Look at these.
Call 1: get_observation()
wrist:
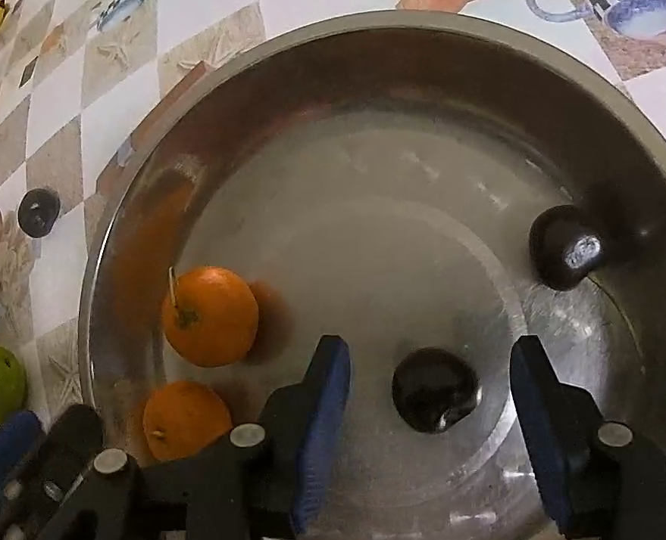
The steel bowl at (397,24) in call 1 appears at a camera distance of 14.3 cm.
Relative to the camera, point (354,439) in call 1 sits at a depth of 16.2 cm.
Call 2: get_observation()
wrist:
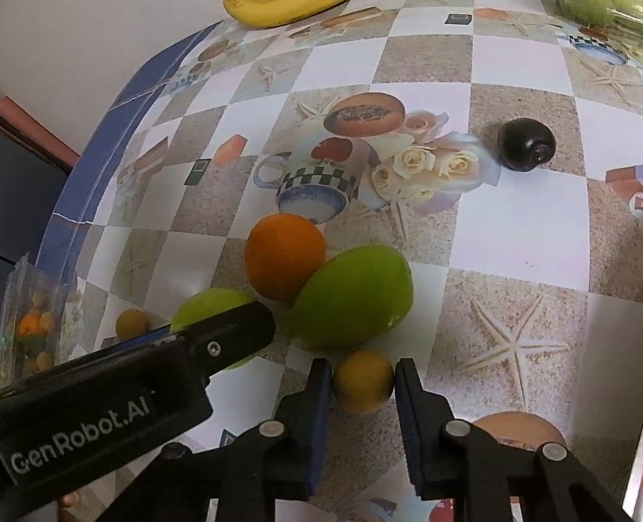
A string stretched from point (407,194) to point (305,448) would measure 12.6 cm.
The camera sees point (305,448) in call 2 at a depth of 7.1 cm.
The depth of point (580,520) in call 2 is 3.5 cm.
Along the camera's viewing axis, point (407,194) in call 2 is 15.5 cm out.
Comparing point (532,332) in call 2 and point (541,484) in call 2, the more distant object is point (532,332) in call 2.
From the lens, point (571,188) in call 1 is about 14.0 cm away.
